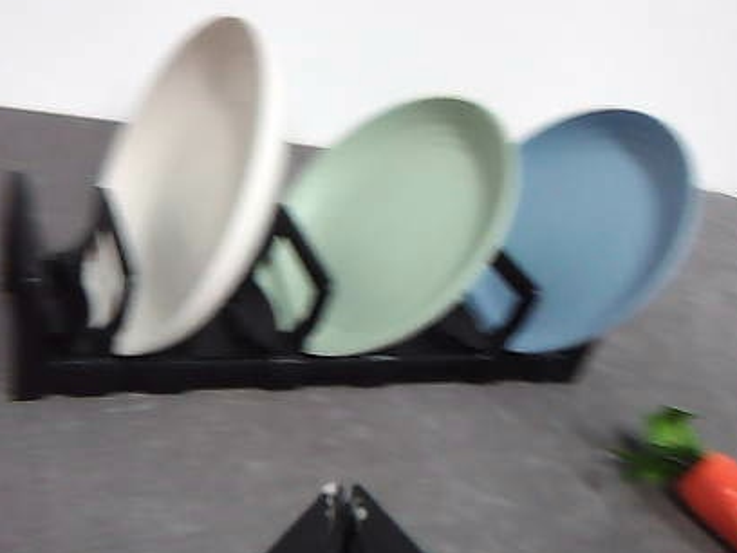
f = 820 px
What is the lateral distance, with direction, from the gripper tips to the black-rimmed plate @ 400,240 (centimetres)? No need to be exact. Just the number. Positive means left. not in frame
Give a pixel on the green plate, and its distance along the optical axis in centimetres. 403,223, 56 cm
If the gripper were to line up with the rack @ 206,367, would it shift left or right? left
